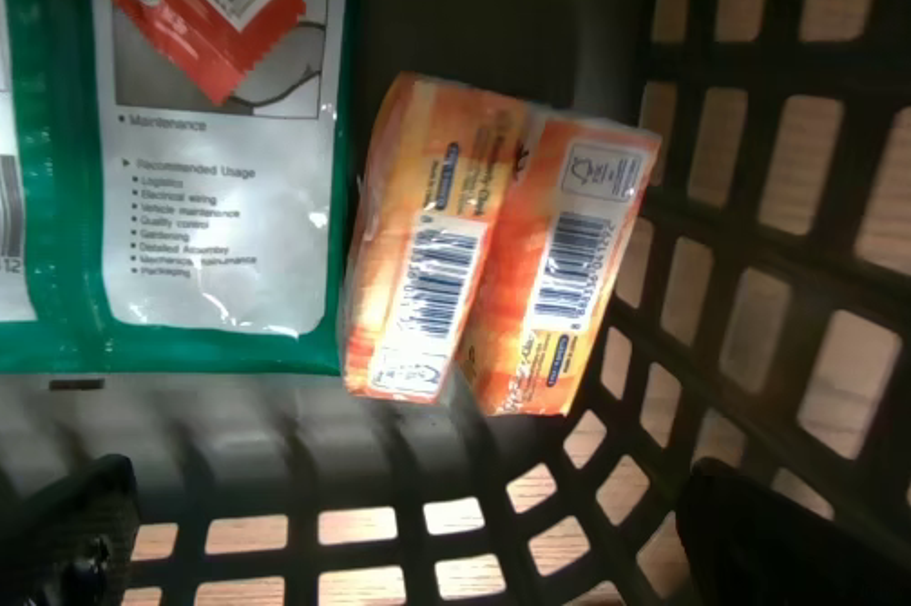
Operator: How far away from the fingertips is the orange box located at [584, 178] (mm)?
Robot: Roughly 80 millimetres
